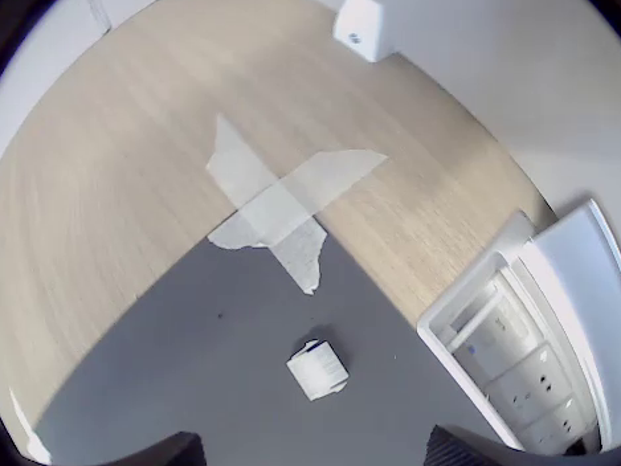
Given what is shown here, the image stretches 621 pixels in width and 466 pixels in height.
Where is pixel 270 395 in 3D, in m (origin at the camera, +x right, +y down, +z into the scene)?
(-0.023, 0.088, 0.189)

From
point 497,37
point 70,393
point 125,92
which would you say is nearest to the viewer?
point 497,37

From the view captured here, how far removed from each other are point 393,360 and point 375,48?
20.9cm

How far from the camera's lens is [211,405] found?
0.611 feet

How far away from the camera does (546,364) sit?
26.1cm

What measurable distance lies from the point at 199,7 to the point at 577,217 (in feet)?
1.21

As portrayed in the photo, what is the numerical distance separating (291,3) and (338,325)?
27.6cm

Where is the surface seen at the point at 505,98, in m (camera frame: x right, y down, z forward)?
(0.112, -0.082, 0.175)

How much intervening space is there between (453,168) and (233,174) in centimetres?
13.8

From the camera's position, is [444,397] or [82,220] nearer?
[444,397]

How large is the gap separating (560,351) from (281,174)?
0.28m

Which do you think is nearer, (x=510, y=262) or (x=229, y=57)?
(x=510, y=262)

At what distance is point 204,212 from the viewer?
217 millimetres

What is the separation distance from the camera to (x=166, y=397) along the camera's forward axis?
0.19m

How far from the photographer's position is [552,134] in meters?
0.16

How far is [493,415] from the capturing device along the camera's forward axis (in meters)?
0.18

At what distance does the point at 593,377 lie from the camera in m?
0.18

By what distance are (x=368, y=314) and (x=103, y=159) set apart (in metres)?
0.22

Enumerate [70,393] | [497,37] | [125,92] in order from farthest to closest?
[125,92], [70,393], [497,37]

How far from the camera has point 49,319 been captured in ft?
0.65

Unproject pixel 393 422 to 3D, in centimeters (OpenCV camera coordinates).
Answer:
(4.6, 10.7, 18.3)

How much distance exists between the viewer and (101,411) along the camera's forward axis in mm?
181
